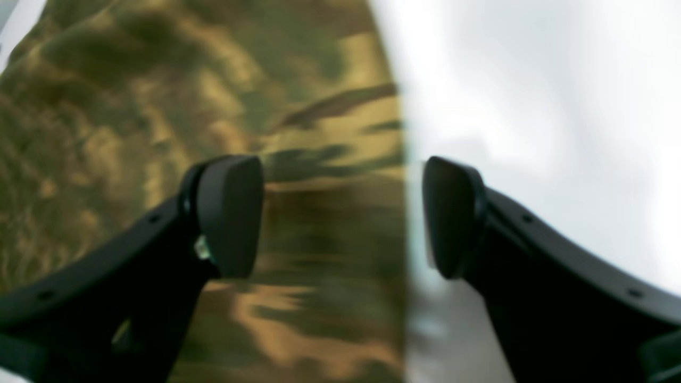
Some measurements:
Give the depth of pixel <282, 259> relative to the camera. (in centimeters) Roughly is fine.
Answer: The camera is 15 cm from pixel <282, 259>.
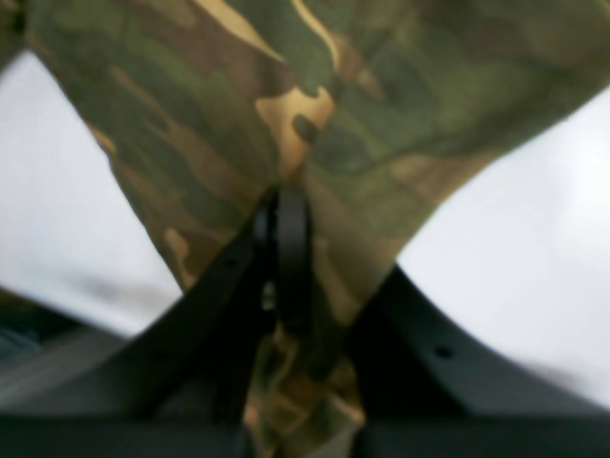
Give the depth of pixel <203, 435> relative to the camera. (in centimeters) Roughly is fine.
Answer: The camera is 4 cm from pixel <203, 435>.
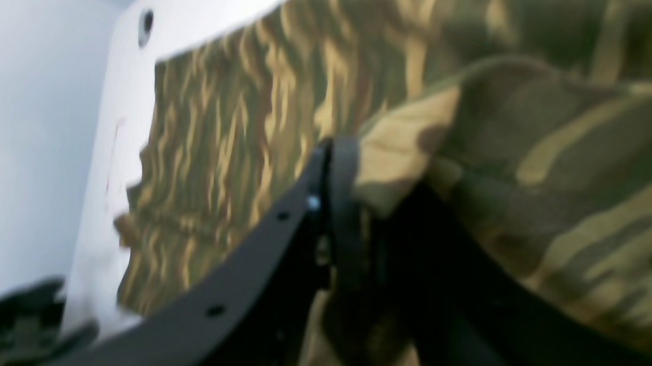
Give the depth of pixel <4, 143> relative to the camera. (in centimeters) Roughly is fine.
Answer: The camera is 74 cm from pixel <4, 143>.
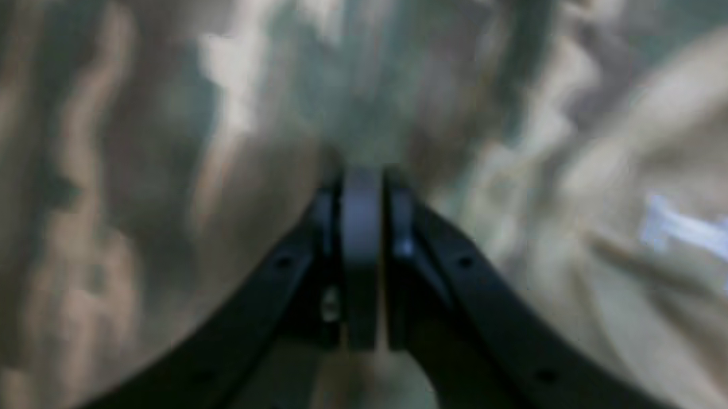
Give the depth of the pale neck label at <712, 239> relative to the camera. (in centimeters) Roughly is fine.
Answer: The camera is 15 cm from the pale neck label at <712, 239>.
